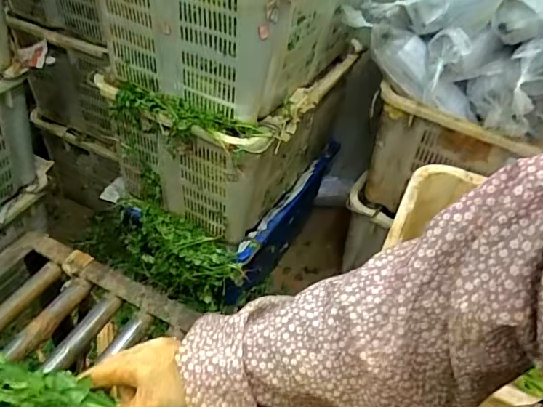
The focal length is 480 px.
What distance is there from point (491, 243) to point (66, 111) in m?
1.432

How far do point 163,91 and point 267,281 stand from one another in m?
0.814

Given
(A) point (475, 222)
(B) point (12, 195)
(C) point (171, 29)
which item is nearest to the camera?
(A) point (475, 222)

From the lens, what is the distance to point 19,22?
4.050ft

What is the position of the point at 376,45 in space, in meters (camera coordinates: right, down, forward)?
(0.255, -0.384, 1.161)

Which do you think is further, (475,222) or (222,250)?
(222,250)

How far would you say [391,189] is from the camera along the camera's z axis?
1289 millimetres

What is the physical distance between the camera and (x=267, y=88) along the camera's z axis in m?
1.015

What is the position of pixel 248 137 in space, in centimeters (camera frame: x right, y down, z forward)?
(-4.8, -13.5, 97.0)

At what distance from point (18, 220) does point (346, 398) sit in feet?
3.895

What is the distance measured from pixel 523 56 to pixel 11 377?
1076 mm

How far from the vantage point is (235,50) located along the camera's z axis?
86.3 cm

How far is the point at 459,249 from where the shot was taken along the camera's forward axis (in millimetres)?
348

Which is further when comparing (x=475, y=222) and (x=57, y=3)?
(x=57, y=3)

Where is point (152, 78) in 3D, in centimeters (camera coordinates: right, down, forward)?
(-26.4, -27.6, 103.5)

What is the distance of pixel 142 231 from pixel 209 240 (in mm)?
205

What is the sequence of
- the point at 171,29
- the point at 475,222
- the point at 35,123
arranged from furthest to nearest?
the point at 35,123 → the point at 171,29 → the point at 475,222

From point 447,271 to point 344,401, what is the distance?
14.3 centimetres

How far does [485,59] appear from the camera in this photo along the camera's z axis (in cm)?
110.3

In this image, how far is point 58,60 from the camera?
129.7 cm

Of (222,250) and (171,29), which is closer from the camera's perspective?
(171,29)

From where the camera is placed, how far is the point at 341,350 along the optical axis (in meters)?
0.398

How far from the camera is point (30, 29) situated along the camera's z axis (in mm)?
1243
